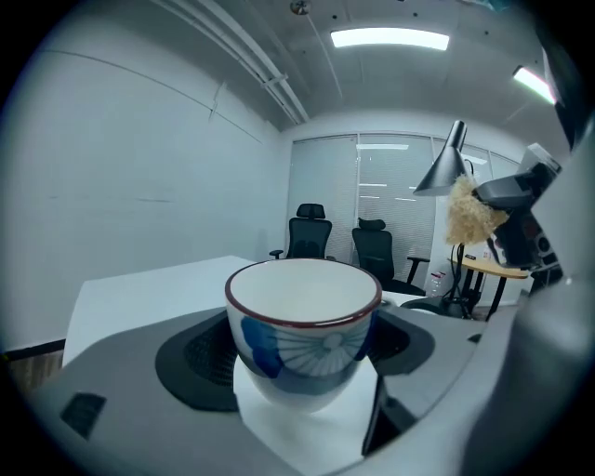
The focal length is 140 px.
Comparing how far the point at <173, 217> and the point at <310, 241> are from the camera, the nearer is the point at <173, 217>.
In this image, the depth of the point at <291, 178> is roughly 2.26 metres.
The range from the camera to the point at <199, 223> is 1.28 metres.
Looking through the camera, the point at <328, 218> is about 2.08 metres away.
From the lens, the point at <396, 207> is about 1.66 metres away.
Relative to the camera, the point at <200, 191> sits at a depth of 1.23 metres.
